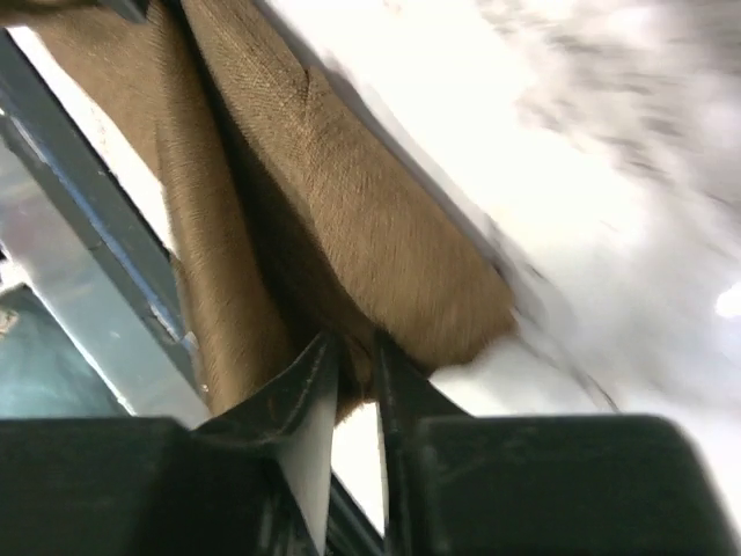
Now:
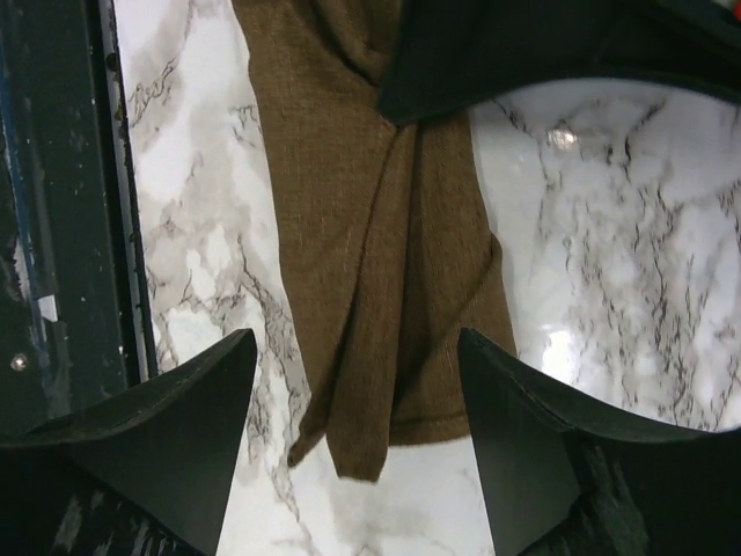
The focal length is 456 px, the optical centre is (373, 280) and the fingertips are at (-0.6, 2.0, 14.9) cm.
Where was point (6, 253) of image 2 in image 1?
[146, 312]
